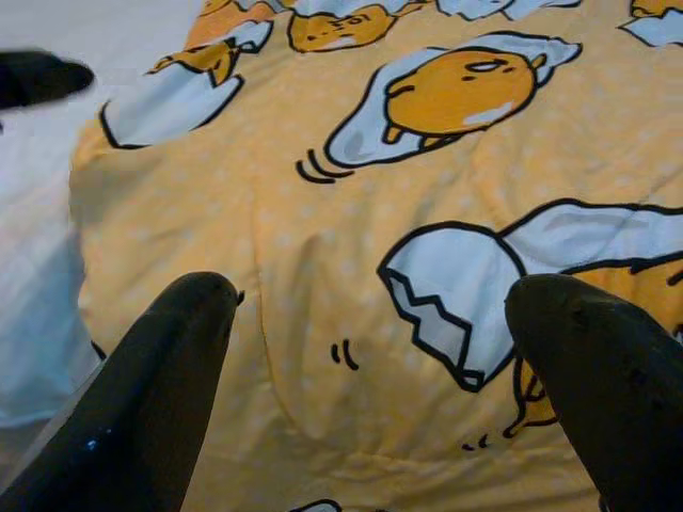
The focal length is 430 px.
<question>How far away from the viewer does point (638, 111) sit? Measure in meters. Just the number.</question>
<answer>0.34</answer>
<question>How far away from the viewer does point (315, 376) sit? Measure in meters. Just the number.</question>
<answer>0.29</answer>
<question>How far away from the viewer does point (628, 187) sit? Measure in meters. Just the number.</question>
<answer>0.30</answer>
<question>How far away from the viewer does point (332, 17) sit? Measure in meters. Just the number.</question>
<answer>0.53</answer>
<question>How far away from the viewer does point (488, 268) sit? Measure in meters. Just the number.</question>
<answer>0.29</answer>
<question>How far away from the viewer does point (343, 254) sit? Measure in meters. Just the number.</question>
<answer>0.29</answer>
